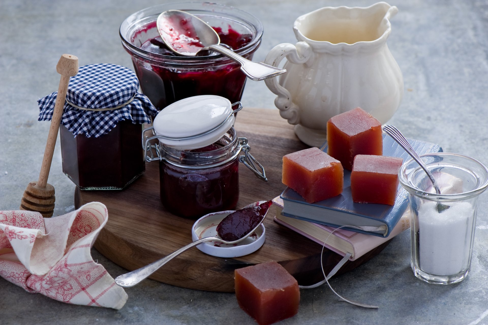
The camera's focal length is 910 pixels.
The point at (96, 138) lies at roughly 887 mm from the camera.
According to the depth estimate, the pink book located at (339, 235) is 828 mm from the camera.
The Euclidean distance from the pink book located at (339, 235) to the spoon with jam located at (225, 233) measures 105 mm.
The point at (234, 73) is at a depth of 956 mm.
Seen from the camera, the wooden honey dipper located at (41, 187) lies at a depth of 906 mm.
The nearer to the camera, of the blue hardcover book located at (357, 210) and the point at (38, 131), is the blue hardcover book located at (357, 210).
